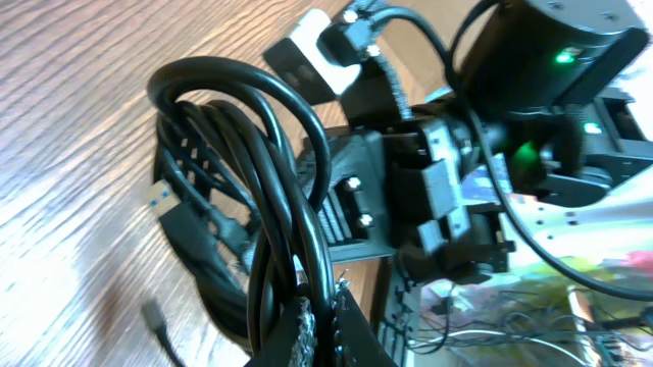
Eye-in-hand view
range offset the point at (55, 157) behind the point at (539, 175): 1.4 inches
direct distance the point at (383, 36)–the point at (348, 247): 30.2 inches
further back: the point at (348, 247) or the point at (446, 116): the point at (446, 116)
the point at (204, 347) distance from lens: 10.9 inches
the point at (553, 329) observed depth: 47.5 inches
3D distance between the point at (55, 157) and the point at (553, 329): 59.8 inches
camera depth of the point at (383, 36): 31.9 inches
